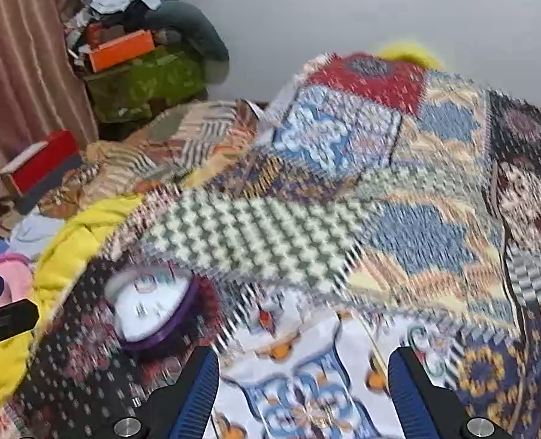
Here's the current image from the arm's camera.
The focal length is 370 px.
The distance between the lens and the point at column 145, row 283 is 15 in.
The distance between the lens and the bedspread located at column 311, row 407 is 10 in.
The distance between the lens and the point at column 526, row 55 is 41 in.
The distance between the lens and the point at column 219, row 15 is 63 in.
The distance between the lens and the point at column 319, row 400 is 11 in.
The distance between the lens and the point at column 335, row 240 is 15 in.
